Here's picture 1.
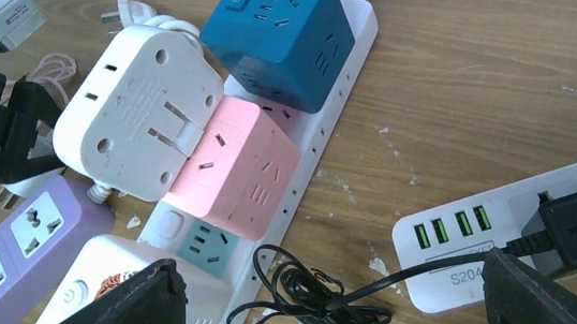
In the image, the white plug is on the left.
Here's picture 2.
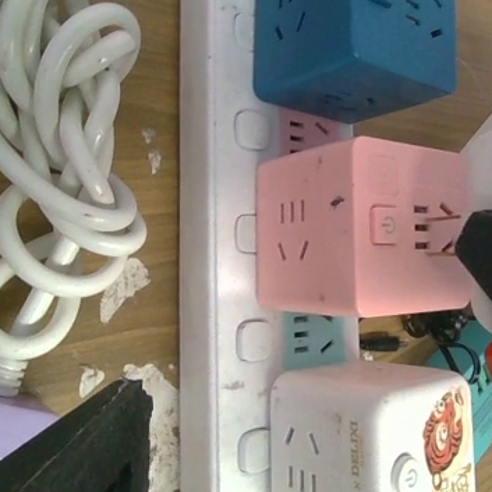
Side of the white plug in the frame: right.
